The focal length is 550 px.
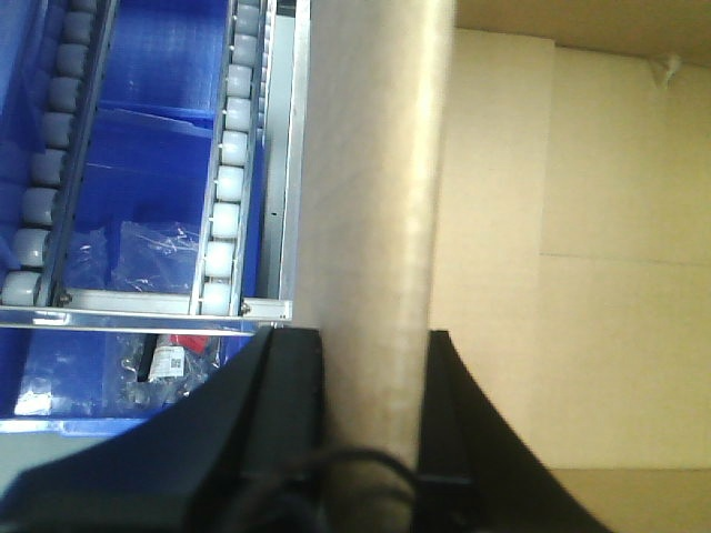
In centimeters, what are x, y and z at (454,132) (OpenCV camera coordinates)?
(6.8, -6.4, 33.2)

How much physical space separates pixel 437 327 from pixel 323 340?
21.9cm

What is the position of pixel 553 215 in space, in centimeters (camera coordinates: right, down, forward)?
(13.2, -1.5, 34.4)

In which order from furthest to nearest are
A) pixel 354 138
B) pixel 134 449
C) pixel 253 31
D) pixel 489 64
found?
pixel 253 31 > pixel 489 64 > pixel 354 138 > pixel 134 449

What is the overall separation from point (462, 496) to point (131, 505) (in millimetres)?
41

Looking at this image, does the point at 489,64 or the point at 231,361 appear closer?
the point at 231,361

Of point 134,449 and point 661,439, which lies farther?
point 661,439

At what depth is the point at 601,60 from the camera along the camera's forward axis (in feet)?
1.18

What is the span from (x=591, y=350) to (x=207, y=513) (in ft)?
1.08

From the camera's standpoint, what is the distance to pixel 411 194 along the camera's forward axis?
3.25 inches

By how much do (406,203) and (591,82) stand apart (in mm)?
325

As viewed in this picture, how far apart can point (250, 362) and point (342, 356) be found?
0.02 meters

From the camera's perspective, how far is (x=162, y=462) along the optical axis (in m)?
0.07

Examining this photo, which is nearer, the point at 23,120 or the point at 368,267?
the point at 368,267

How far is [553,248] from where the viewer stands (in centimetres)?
34.3

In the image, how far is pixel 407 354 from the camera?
0.274 ft

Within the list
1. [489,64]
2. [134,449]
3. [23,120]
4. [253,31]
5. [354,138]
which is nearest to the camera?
[134,449]

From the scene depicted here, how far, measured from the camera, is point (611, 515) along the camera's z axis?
28.5 cm

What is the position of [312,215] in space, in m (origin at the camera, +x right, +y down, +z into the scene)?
(-0.007, -0.006, 0.138)

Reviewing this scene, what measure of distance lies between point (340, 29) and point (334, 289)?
57mm

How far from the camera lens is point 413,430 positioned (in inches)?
3.24

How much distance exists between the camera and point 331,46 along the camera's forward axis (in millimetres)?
128

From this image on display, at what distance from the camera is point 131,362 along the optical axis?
878mm
